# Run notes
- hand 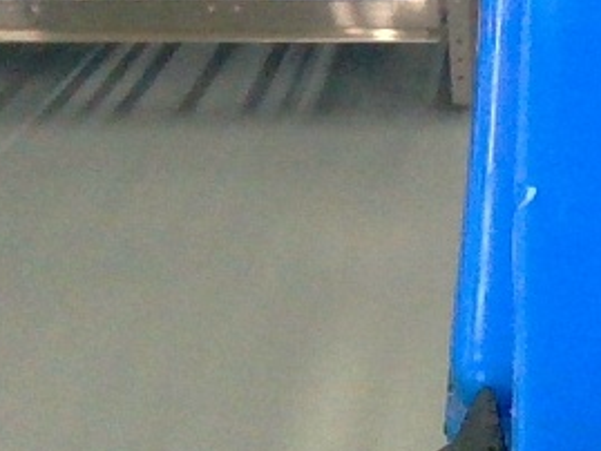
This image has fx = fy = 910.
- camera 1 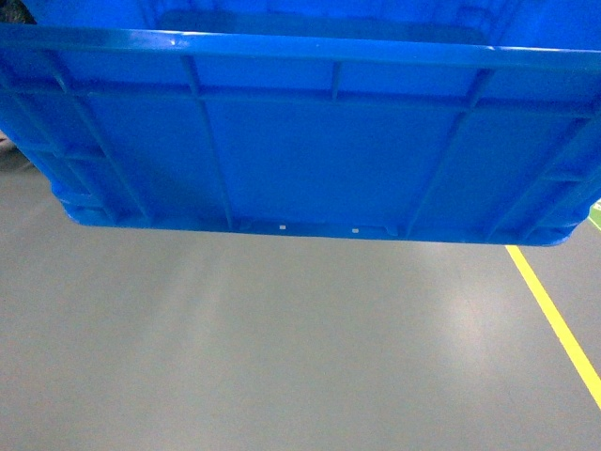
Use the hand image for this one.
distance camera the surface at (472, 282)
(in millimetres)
99 millimetres
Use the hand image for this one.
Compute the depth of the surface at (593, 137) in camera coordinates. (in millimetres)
92 millimetres
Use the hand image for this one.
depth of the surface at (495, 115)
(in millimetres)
110 millimetres
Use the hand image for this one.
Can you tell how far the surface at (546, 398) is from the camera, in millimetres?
80 millimetres
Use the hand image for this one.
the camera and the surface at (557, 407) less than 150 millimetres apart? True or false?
true
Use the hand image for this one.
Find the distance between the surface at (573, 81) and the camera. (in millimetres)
96 millimetres
